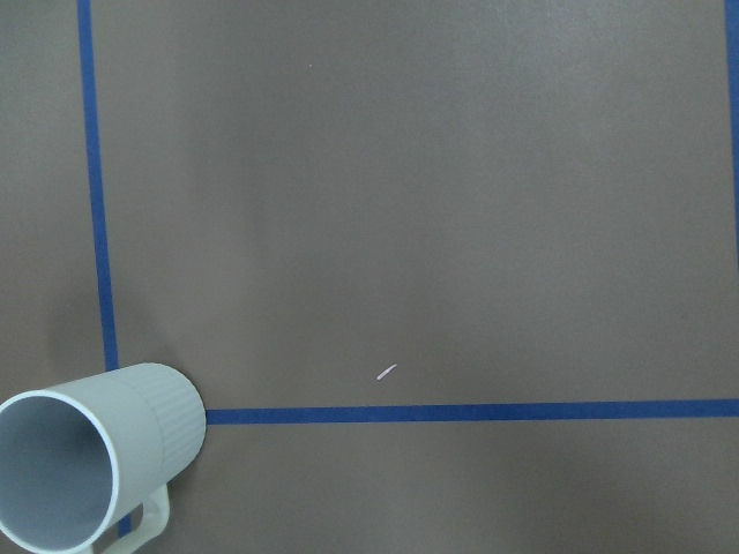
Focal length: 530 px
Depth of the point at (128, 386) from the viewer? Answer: around 30.2 cm
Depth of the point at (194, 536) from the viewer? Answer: around 35.6 cm
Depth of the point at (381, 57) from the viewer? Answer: around 32.6 cm
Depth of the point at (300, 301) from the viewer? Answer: around 33.9 cm
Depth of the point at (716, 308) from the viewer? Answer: around 29.5 cm
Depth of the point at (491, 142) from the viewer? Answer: around 31.5 cm
